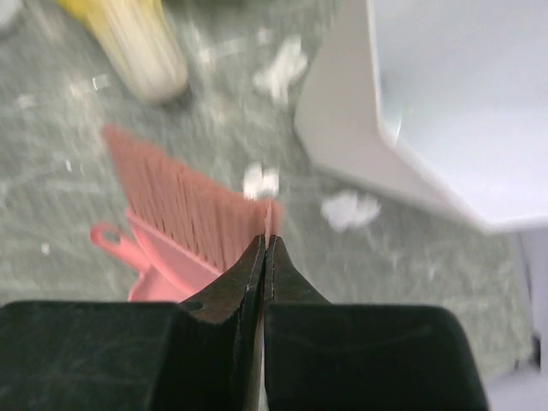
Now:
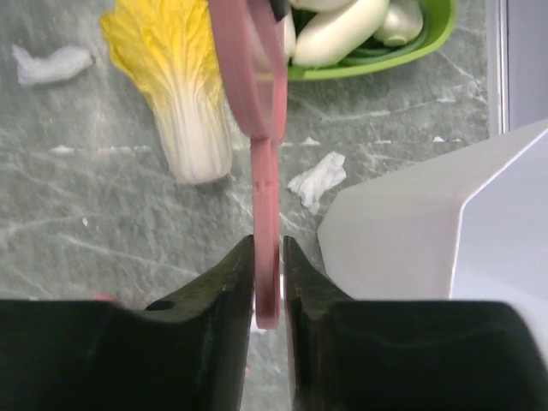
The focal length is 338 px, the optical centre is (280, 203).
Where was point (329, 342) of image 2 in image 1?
on the gripper
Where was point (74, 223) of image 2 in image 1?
[58, 169]
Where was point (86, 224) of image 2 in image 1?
[70, 168]
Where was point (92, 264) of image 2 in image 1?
[87, 204]
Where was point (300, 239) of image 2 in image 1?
[278, 138]
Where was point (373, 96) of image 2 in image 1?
out of view
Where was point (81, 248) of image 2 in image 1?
[73, 191]
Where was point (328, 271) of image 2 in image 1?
[312, 160]
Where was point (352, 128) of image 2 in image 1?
[303, 9]
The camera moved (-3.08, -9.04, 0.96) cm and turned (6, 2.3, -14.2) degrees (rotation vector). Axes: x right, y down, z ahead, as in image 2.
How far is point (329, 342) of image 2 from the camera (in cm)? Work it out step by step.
Same point in image 1: it moves with the camera, so can't triangulate
Depth by eye: about 3.5 cm
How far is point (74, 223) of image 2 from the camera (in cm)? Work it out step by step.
Same point in image 1: (58, 169)
Lens distortion: small
Without the rotation = (58, 169) rotated by (-6, -2.3, 14.2) degrees = (53, 148)
Shift in y = 148 - 223 = -75 px
Pixels from centre = 148 - 203 = -55 px
Depth = (focal length * move down - pixels from centre * move ahead) / shift = (338 * (-9.04) - (-55) * 0.96) / (-75) = (-3055.52 - (-52.8)) / (-75) = -3002.72 / (-75) = 40.0 cm
